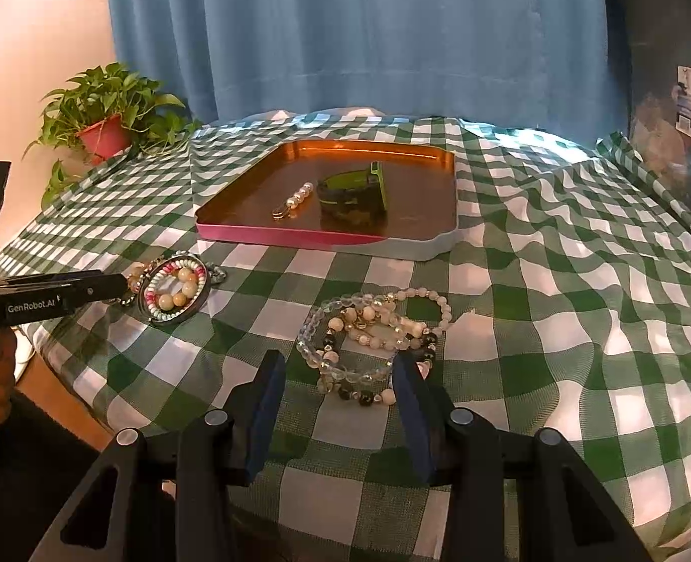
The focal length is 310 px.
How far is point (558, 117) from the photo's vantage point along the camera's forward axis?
1.359 feet

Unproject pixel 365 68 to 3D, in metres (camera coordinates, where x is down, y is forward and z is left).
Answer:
(-0.444, 0.534, -0.045)

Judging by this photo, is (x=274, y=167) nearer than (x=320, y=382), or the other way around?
(x=320, y=382)

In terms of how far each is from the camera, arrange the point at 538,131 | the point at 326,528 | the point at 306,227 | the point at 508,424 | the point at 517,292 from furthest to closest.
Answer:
the point at 538,131
the point at 306,227
the point at 517,292
the point at 508,424
the point at 326,528

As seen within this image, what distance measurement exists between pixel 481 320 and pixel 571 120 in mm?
518

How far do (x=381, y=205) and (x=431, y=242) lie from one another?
77 mm

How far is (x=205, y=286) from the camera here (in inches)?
8.28

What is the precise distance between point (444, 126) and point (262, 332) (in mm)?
489

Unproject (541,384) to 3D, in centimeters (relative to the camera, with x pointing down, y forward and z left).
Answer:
(5.2, 12.6, -9.8)

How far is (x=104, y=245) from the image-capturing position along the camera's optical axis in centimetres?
29.2

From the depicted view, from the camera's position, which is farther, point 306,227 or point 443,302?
point 306,227

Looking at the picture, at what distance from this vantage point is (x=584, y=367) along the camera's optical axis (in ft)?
0.41

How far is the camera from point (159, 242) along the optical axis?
0.28 m

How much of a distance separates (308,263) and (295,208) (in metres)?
0.10

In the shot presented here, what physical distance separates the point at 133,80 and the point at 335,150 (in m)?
0.53

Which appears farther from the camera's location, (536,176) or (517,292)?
(536,176)

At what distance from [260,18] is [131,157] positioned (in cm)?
46.9

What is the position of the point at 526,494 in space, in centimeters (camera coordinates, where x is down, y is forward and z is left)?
(5.2, 5.2, -4.4)

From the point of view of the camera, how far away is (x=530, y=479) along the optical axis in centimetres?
5.4

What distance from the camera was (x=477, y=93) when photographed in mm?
445

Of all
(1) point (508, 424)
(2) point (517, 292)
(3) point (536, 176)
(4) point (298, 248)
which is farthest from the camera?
(3) point (536, 176)

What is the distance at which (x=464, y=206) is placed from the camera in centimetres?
28.6

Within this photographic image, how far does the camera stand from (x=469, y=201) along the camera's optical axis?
29.5cm
